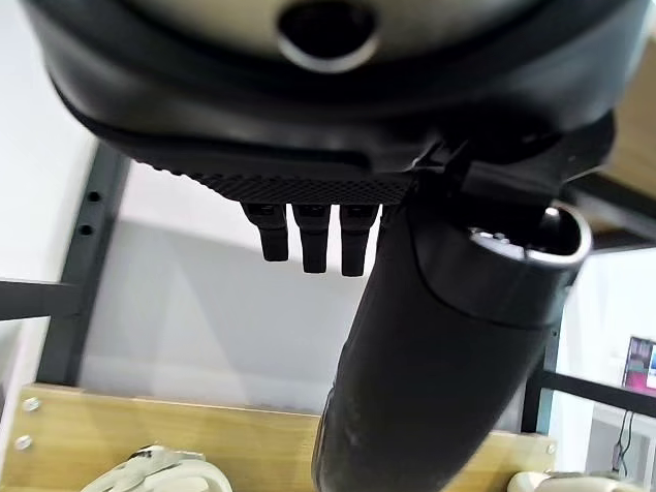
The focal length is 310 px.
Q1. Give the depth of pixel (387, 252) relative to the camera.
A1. 0.066 m

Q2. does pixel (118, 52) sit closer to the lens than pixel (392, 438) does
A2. yes

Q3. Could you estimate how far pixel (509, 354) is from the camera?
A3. 0.058 m

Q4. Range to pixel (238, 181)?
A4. 0.078 m

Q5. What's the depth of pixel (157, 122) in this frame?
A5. 0.052 m

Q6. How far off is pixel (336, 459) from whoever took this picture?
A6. 0.089 m

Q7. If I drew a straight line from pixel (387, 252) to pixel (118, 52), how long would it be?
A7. 0.053 m

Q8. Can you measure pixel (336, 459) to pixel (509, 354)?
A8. 0.061 m

